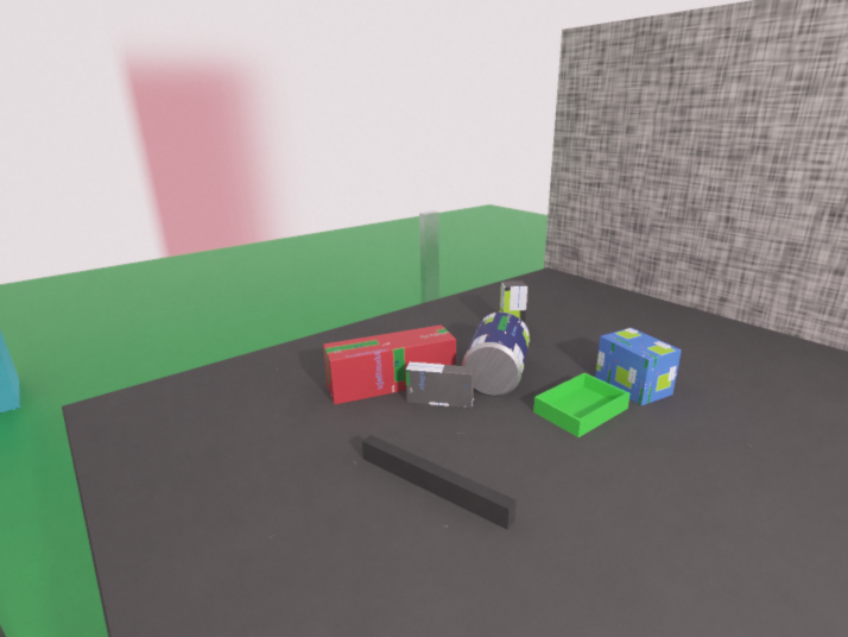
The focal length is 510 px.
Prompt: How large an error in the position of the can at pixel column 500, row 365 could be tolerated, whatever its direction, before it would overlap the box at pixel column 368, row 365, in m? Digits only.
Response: 0.014

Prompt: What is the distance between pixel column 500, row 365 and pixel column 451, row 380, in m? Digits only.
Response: 0.063

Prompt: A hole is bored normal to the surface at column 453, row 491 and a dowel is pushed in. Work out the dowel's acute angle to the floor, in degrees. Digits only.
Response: 1

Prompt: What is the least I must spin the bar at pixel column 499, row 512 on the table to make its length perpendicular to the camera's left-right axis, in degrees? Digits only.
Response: 53

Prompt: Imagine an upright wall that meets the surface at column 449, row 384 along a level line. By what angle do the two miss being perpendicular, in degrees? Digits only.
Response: 90

